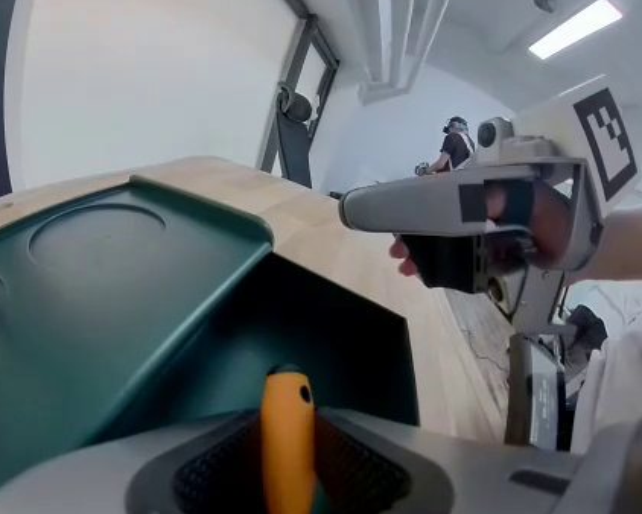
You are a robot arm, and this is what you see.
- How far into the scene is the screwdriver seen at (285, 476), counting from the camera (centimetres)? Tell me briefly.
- The screwdriver seen at (285, 476) sits about 7.1 centimeters away.
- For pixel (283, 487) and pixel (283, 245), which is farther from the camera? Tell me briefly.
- pixel (283, 245)
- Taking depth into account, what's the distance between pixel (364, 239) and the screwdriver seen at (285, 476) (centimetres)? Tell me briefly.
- Around 42.2 centimeters, point to point.
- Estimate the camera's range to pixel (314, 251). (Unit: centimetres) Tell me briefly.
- 32.8 centimeters.
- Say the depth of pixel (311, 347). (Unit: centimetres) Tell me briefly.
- It's about 17.2 centimeters away.
